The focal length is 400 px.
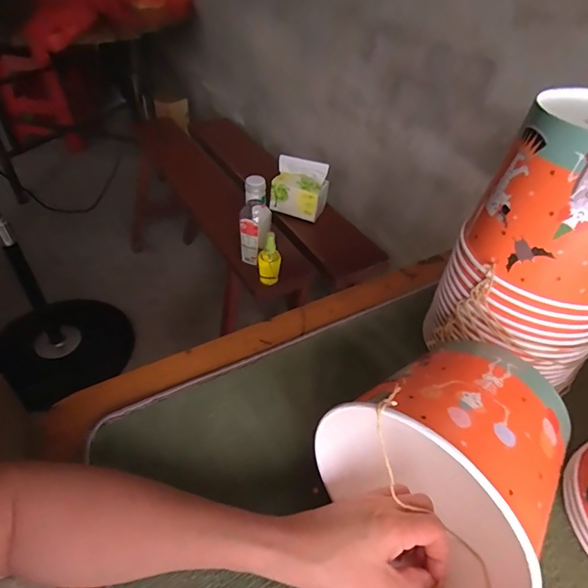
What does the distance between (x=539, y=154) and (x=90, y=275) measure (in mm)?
1395

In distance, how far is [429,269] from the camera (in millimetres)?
610

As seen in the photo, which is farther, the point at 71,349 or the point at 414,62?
the point at 71,349

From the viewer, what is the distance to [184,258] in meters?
1.63

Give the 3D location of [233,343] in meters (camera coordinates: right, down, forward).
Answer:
(-0.074, 0.060, 0.489)

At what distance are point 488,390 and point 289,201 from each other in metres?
0.82

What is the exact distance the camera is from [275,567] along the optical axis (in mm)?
271

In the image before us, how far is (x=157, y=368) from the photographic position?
0.46 metres

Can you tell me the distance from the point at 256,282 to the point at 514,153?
62.5 cm

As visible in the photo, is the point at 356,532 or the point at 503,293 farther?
the point at 503,293

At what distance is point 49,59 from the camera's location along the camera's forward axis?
1458mm

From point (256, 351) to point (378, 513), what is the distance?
0.24 m

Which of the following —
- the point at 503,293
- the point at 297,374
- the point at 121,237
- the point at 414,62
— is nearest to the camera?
the point at 503,293

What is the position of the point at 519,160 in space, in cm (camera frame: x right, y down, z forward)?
(18.9, -11.2, 33.9)

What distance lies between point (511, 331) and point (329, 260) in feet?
1.99

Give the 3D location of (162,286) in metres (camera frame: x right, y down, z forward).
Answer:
(-0.495, -0.030, 1.519)

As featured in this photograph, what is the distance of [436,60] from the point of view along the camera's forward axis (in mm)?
861

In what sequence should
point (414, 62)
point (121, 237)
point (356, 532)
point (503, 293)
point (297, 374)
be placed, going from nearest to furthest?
1. point (356, 532)
2. point (503, 293)
3. point (297, 374)
4. point (414, 62)
5. point (121, 237)

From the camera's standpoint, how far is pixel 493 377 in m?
0.29

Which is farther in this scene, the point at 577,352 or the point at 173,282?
the point at 173,282

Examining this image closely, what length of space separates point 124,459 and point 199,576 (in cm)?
12.7

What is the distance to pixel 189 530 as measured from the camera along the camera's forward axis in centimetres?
28.6

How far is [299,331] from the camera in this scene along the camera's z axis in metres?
0.52
